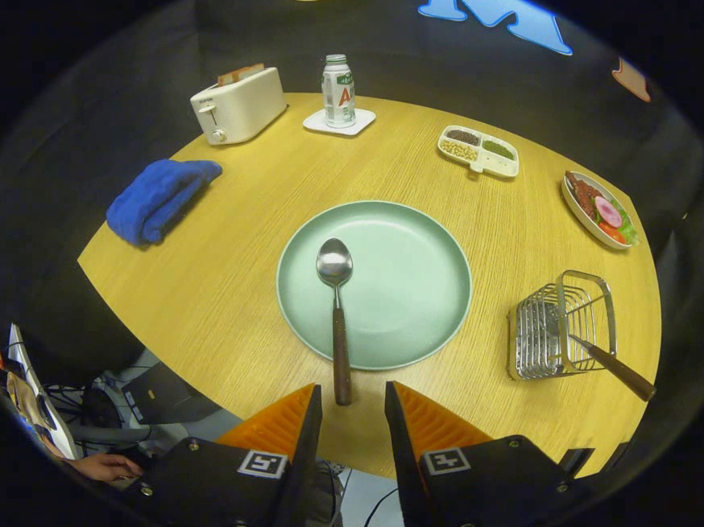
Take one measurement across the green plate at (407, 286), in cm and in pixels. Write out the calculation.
Real span: about 20.6 cm
Edge pixels: (276, 285), (471, 285)
Apparent span = 471 - 276 = 195 px
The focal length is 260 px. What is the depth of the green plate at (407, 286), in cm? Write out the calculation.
Distance = focal length * real span / apparent span = 260 * 20.6 / 195 = 27.5 cm
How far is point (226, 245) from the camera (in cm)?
32.9
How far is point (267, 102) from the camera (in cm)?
43.3
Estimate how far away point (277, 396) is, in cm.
23.7
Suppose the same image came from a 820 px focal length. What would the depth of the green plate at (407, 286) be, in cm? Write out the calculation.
Distance = focal length * real span / apparent span = 820 * 20.6 / 195 = 86.6 cm
